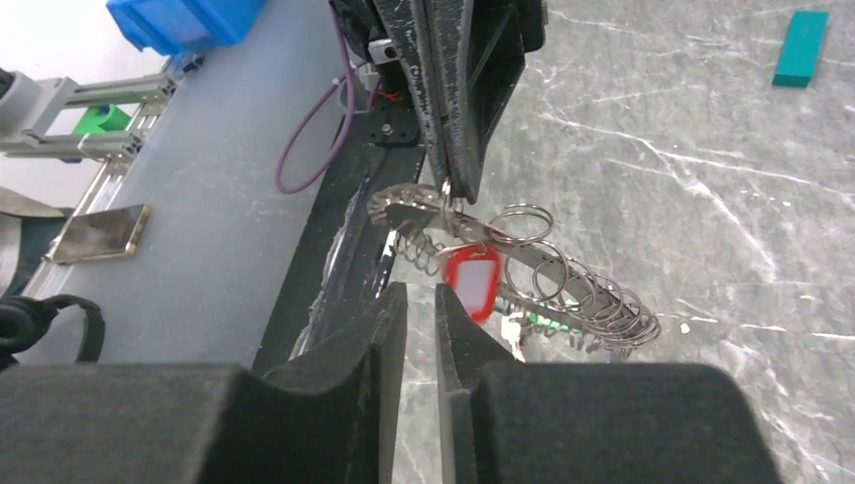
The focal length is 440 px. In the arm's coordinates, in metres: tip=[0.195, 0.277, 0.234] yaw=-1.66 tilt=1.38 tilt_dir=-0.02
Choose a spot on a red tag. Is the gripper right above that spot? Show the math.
Red tag: pixel (473, 269)
Going straight down, the gripper lands at: (525, 396)
Gap right in the image ≈ 0.014 m (measured parallel to the ground, though from here the point appears left of the landing spot)
Gap up in the image ≈ 0.017 m
Image right, in the arm's axes = (cos(yaw), sin(yaw)) = (cos(-1.66), sin(-1.66)) = (-0.089, -0.996)
Image up, in the arm's axes = (-sin(yaw), cos(yaw)) = (0.996, -0.089)
Move = gap right × image right + gap up × image up = 0.014 × (-0.089, -0.996) + 0.017 × (0.996, -0.089) = (0.016, -0.015) m
Target = tip + move = (0.195, 0.277) + (0.016, -0.015) = (0.211, 0.262) m
Distance to move = √(0.016² + (-0.015)²) = 0.022 m
Lined up (within 0.02 m)? 0.022 ≥ 0.02, so no
